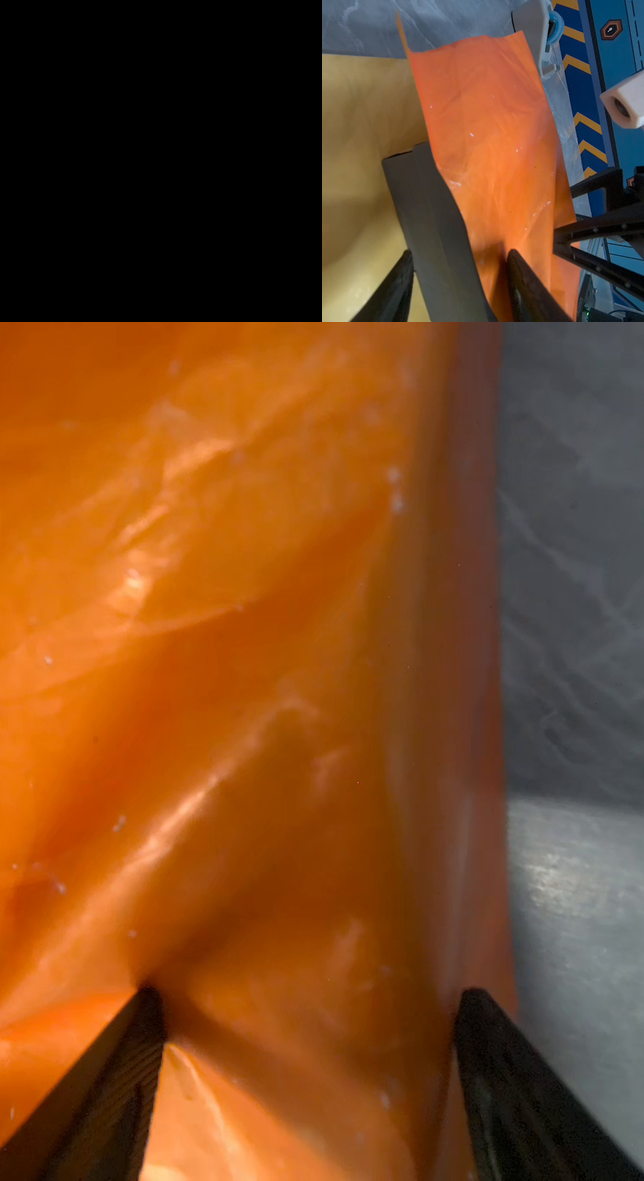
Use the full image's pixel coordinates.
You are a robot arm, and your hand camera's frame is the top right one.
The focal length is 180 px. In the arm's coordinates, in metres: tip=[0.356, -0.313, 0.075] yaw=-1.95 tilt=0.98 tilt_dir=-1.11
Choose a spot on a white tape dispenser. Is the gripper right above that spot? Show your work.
White tape dispenser: pixel (530, 33)
Where the gripper would land: (461, 260)
Gap right in the picture ≈ 0.183 m
Gap up in the picture ≈ 0.271 m
Picture right, in the arm's axes = (cos(yaw), sin(yaw)) = (cos(-1.95), sin(-1.95)) = (-0.370, -0.929)
Picture up, in the arm's axes = (-sin(yaw), cos(yaw)) = (0.929, -0.370)
Move = gap right × picture right + gap up × picture up = 0.183 × (-0.370, -0.929) + 0.271 × (0.929, -0.370) = (0.184, -0.270) m
New position = tip + move = (0.356, -0.313) + (0.184, -0.270) = (0.540, -0.583) m
Distance to move = √(0.184² + (-0.270)²) = 0.327 m
Lined up (within 0.02 m)? 0.327 ≥ 0.02, so no
